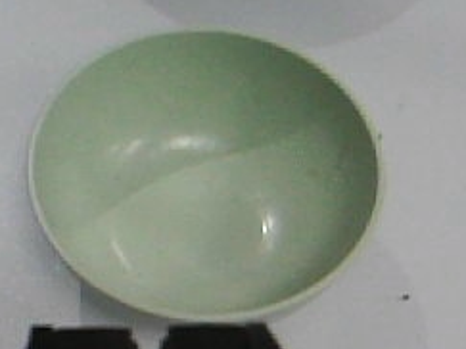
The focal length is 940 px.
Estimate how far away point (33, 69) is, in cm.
45.8
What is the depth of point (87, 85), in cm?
39.3
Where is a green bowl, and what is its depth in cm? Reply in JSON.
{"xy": [204, 169], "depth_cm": 42.6}
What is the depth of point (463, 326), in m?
0.38
